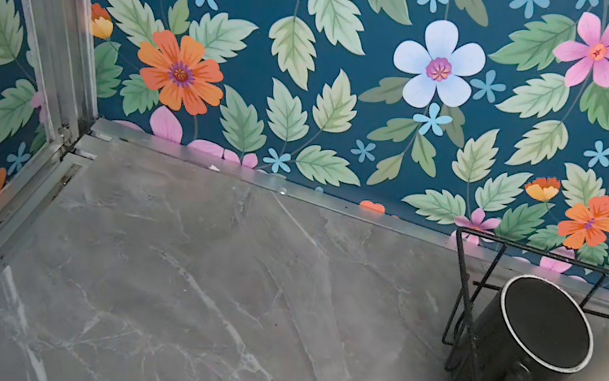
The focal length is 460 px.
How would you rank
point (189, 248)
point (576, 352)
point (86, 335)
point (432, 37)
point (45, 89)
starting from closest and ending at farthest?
point (576, 352) < point (86, 335) < point (432, 37) < point (189, 248) < point (45, 89)

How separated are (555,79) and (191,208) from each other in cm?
38.2

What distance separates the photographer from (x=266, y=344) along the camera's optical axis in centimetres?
41.0

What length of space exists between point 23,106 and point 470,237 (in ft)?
1.665

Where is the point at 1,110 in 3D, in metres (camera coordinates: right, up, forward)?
(-0.274, 0.071, 0.485)

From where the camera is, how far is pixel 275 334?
41.6cm

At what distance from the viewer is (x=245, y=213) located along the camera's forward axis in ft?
1.639

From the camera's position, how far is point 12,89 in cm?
49.1

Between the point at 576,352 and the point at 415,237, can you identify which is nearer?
the point at 576,352

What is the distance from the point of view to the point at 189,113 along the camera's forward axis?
0.538 m

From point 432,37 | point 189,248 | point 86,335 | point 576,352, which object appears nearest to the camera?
point 576,352

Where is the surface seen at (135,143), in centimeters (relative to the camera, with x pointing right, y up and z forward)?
(-17.8, 4.9, 54.4)

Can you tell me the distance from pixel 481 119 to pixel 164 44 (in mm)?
331

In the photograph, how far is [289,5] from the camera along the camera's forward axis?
1.423 feet

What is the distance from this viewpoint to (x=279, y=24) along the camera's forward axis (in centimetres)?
44.8

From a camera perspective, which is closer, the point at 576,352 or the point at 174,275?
the point at 576,352

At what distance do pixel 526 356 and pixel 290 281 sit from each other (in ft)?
0.744

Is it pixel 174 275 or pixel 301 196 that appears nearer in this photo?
pixel 174 275

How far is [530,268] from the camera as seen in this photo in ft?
1.808

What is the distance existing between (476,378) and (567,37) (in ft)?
0.974

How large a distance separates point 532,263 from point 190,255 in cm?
41.6

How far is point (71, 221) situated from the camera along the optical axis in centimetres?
45.3

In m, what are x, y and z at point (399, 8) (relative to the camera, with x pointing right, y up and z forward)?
(0.088, 0.157, 0.409)
